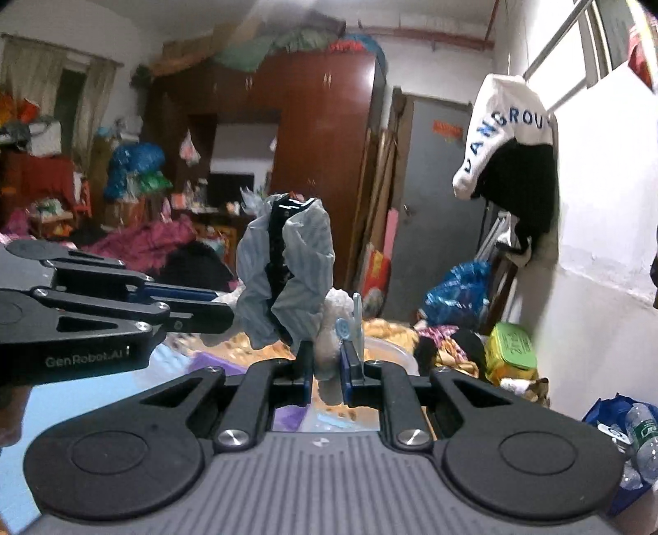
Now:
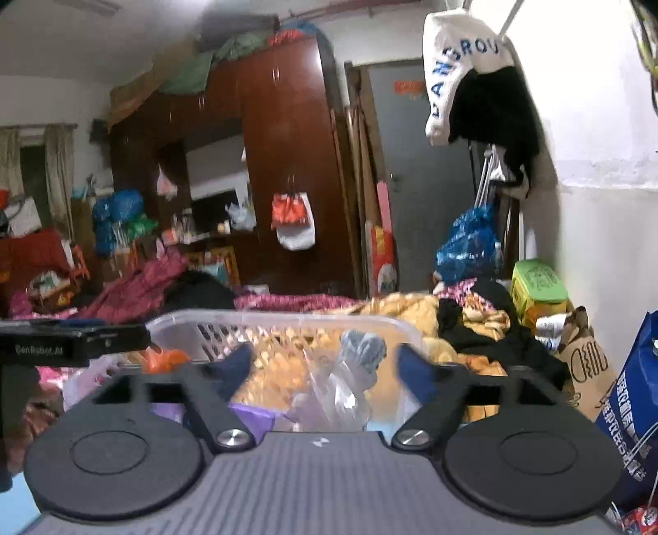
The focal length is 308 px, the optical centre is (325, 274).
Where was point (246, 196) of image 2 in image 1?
[263, 185]
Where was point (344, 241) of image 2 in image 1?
[343, 256]
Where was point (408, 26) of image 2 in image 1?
[465, 70]
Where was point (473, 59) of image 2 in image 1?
[517, 129]
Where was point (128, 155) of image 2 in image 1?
[163, 110]
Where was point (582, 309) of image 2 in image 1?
[546, 381]
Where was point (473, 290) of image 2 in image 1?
[452, 337]
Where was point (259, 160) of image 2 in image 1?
[286, 155]
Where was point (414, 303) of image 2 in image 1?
[396, 333]
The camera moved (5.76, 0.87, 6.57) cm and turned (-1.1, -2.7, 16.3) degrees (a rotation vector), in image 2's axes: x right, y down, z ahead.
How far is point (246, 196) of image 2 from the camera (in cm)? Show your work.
In image 1: (263, 185)
Lens distortion: small
With the camera's turn undone = (263, 185) rotated by (1.1, 2.7, -16.3) degrees = (254, 198)
Parallax in x = 254 - 246 = 8 px, too small to triangulate
Depth ≈ 298.2 cm
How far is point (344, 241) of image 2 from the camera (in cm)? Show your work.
In image 1: (343, 256)
Lens distortion: small
With the camera's turn undone = (343, 256) rotated by (1.1, 2.7, -16.3) degrees = (351, 244)
Parallax in x = 351 - 344 = 7 px, too small to triangulate
Depth ≈ 239.3 cm
